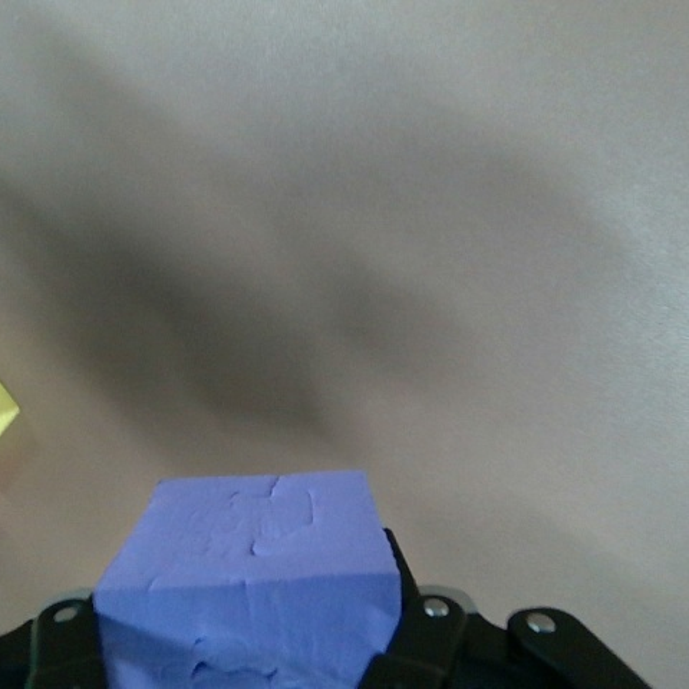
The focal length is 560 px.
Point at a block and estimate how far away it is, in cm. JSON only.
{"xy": [246, 580], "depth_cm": 11.3}
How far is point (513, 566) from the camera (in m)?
0.26
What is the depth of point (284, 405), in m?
0.29
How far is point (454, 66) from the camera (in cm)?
22.8
